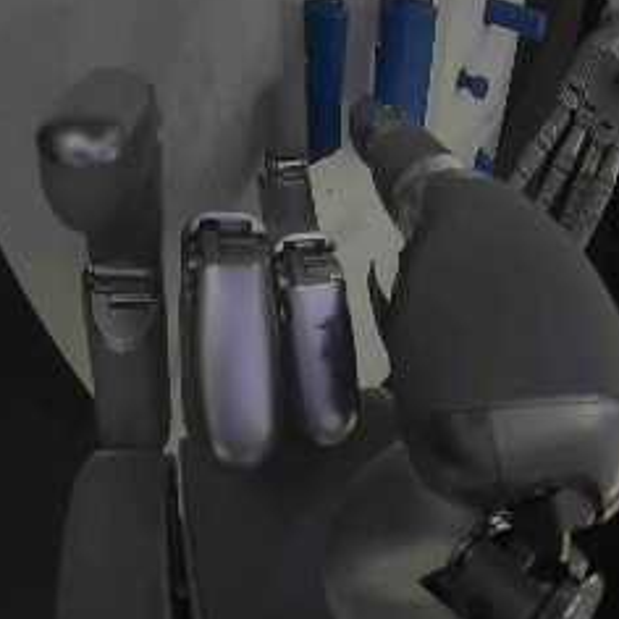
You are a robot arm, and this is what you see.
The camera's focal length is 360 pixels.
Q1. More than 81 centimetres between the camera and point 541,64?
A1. No

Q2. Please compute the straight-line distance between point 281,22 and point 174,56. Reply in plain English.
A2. My estimate is 4.3 centimetres.

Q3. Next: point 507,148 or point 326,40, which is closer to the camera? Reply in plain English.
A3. Looks like point 326,40.

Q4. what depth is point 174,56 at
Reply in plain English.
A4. Looks like 9.7 centimetres.

